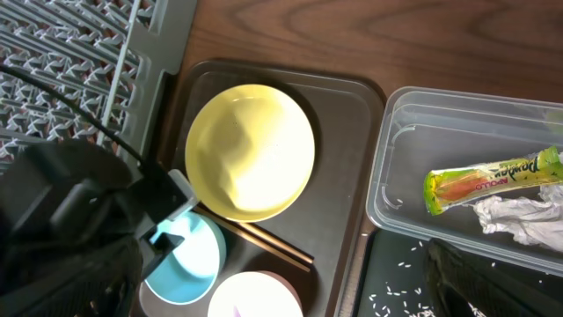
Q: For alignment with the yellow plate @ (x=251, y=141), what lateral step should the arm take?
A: left: 41 mm
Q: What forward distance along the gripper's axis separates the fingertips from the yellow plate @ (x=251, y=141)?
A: ~304 mm
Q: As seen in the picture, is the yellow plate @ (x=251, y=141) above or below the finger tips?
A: above
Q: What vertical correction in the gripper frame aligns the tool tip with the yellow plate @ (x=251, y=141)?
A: down: 76 mm
